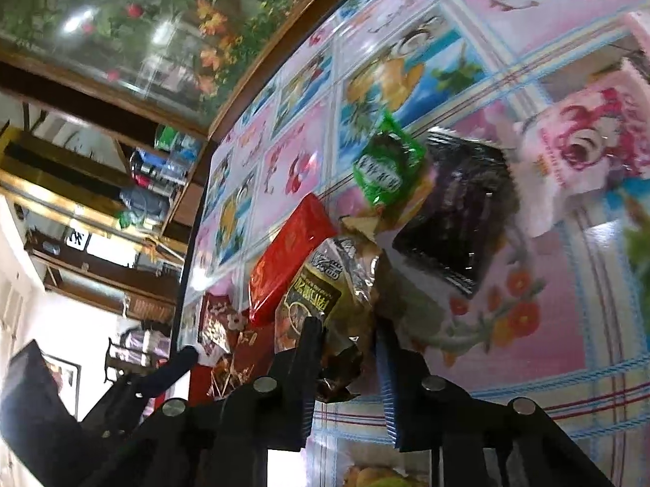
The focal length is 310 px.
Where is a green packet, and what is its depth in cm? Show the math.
Position in the image: (388, 163)
Edges: (367, 199), (407, 133)
Apparent span = sqrt((407 - 367)**2 + (199 - 133)**2) = 77 px
Real span ~ 4.1 cm
Distance from the camera = focal length * real span / apparent span = 310 * 4.1 / 77 = 16.5 cm
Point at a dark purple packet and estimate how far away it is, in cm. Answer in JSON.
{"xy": [451, 239], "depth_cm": 11.7}
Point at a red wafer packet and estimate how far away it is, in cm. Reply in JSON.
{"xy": [308, 223], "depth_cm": 19.2}
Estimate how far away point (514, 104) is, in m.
0.118
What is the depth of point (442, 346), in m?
0.115
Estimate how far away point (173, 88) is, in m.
1.157
